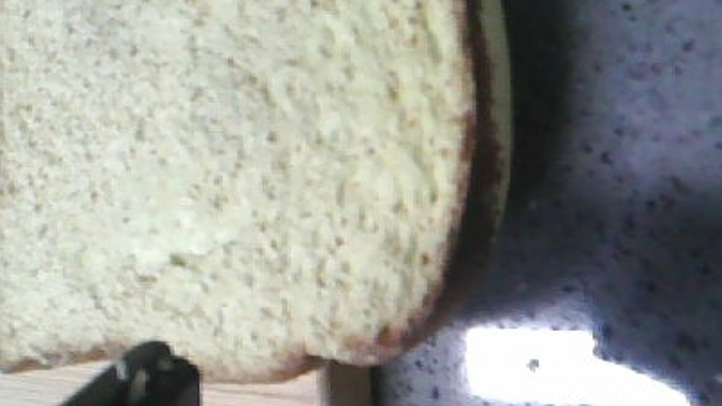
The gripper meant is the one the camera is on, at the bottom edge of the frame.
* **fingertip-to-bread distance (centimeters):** 9.5
